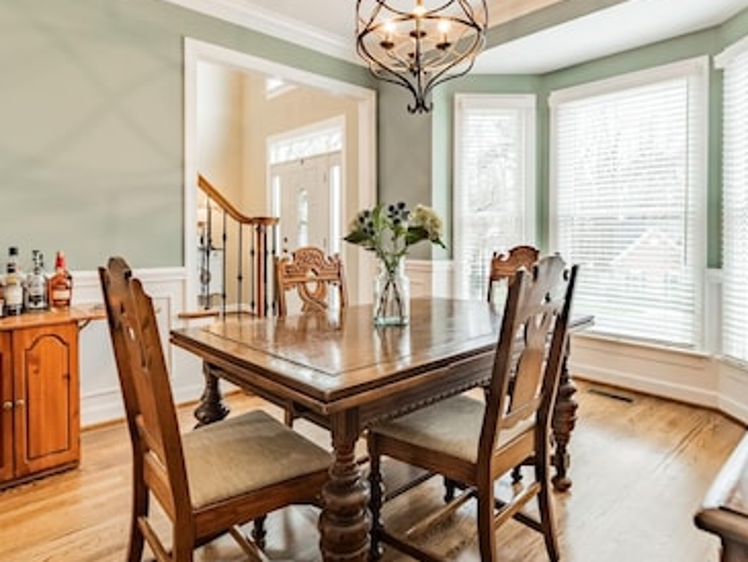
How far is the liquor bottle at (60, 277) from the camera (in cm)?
269.0
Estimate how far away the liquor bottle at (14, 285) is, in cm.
246.3
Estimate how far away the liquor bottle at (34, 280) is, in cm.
260.5
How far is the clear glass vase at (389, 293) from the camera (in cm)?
209.6
